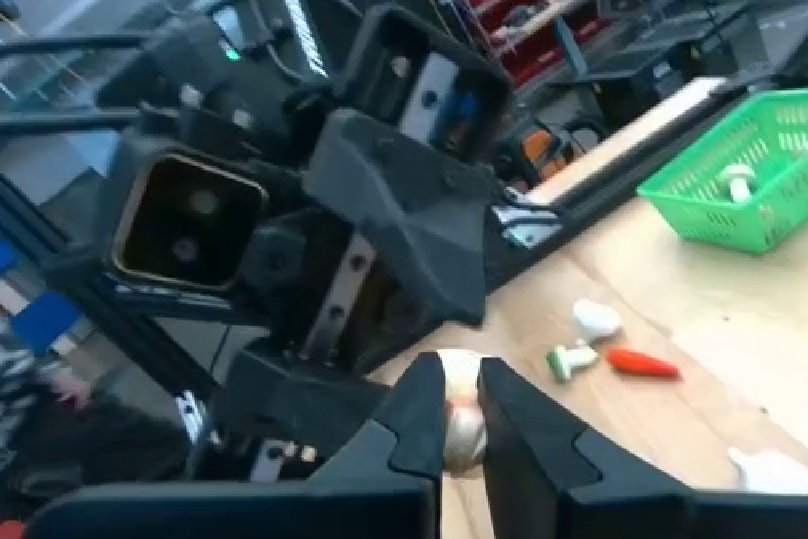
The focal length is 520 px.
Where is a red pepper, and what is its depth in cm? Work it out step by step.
Location: (626, 359)
Edges: (606, 357), (679, 371)
Size in pixels = √((679 - 606)² + (371 - 357)²) = 74 px
True size ≈ 5.1 cm
Distance = focal length × true size / size in pixels = 520 × 5.1 / 74 = 35.8 cm
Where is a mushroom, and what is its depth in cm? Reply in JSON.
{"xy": [740, 175], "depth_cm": 45.2}
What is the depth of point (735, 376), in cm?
32.7
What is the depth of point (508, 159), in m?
2.068
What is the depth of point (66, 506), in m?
0.035
